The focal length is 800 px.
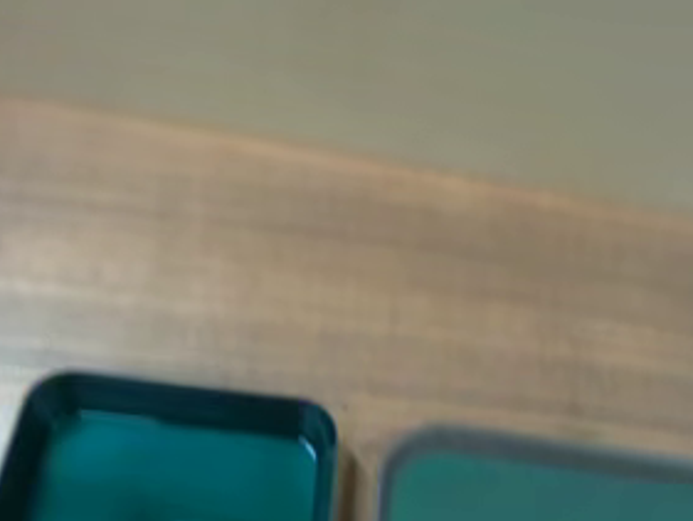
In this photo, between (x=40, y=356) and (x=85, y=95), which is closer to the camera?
(x=40, y=356)

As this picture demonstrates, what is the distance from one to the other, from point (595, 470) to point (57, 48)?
50.5 cm

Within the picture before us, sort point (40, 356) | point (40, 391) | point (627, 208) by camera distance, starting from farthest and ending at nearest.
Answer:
1. point (627, 208)
2. point (40, 356)
3. point (40, 391)

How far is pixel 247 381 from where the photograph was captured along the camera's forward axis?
1.770 feet

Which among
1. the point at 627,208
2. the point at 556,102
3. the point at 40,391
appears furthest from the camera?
the point at 627,208

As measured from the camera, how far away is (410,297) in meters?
0.60

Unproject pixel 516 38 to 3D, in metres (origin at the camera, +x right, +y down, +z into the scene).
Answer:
(0.124, -0.161, 0.584)

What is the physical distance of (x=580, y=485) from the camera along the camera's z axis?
0.52 meters

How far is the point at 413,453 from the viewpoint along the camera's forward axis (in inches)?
20.24

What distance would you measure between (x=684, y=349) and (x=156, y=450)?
15.67 inches

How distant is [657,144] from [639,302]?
131 millimetres

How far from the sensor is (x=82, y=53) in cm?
63.2

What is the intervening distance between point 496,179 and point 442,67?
12.7 cm

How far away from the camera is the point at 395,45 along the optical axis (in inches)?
23.62

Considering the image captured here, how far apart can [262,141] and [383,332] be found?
0.21 m

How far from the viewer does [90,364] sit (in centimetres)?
53.4

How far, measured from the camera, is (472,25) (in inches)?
22.85

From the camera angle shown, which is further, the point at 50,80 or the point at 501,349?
the point at 50,80

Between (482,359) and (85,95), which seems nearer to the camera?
(482,359)

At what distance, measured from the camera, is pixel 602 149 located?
656mm

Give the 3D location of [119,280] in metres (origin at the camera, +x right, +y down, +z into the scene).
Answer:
(-0.162, 0.015, 0.581)

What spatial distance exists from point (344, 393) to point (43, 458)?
7.58 inches

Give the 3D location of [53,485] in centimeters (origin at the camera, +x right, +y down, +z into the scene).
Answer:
(-17.3, 13.3, 47.4)
